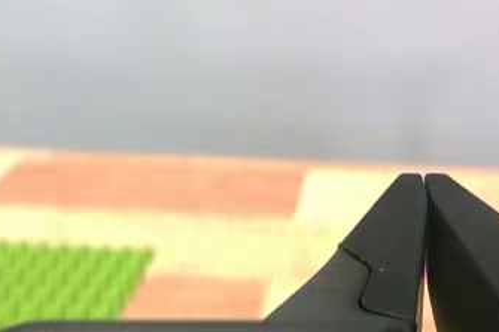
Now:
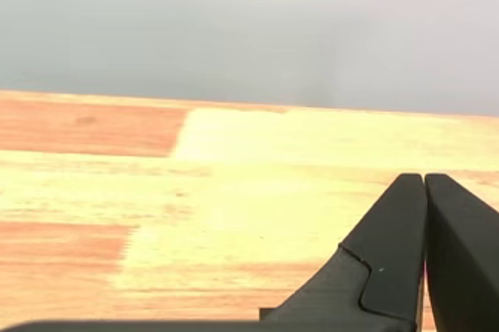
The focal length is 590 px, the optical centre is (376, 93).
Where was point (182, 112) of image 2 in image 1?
[300, 173]
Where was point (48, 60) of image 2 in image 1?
[173, 108]
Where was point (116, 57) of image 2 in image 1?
[232, 104]
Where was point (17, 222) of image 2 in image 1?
[176, 278]
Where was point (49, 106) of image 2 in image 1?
[191, 170]
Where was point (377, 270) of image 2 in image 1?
on the gripper
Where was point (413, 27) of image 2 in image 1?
out of view
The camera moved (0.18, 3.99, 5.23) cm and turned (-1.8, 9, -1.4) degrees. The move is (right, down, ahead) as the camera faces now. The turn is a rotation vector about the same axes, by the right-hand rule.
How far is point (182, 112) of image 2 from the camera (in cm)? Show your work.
In image 1: (300, 173)
Lens distortion: small
Without the rotation = (300, 173) rotated by (1.8, -9, 1.4) degrees = (202, 153)
Shift in y = 153 - 112 = 41 px
Pixels from centre = 153 - 93 = 60 px
Depth = (focal length * move down - pixels from centre * move ahead) / shift = (590 * 3.99 - 60 * 5.23) / 41 = (2354.1 - 313.8) / 41 = 2040.3 / 41 = 49.8 cm
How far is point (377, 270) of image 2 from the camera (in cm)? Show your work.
In image 1: it moves with the camera, so can't triangulate
Depth: about 6.8 cm
